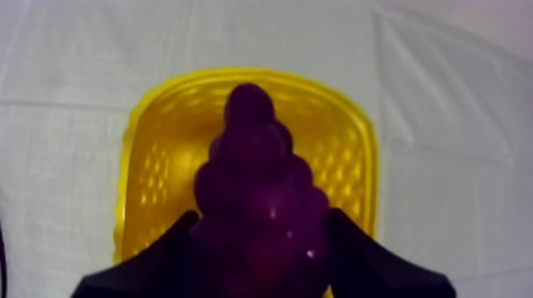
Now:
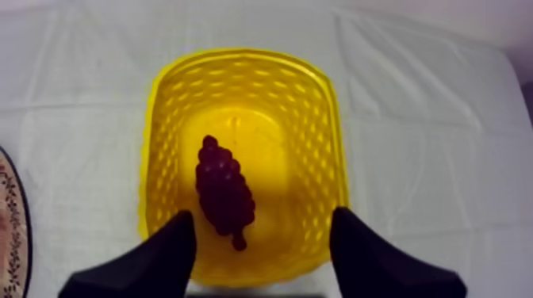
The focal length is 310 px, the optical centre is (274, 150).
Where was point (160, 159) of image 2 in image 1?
[143, 203]
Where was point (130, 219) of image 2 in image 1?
[110, 251]
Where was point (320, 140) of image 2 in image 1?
[346, 194]
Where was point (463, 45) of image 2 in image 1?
[508, 64]
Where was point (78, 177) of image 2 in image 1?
[52, 194]
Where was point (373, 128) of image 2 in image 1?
[402, 161]
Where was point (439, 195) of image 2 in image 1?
[458, 241]
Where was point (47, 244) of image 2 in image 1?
[21, 265]
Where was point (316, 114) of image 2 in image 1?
[346, 159]
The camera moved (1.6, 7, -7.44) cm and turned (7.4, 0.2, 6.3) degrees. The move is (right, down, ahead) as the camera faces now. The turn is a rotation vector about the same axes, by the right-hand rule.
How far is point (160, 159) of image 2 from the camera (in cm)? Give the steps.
Same point in image 1: (143, 203)
Lens distortion: too large to triangulate
Estimated depth ~ 28.5 cm
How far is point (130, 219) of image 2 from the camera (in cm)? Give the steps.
Same point in image 1: (110, 251)
Lens distortion: too large to triangulate
Estimated depth ~ 32.0 cm
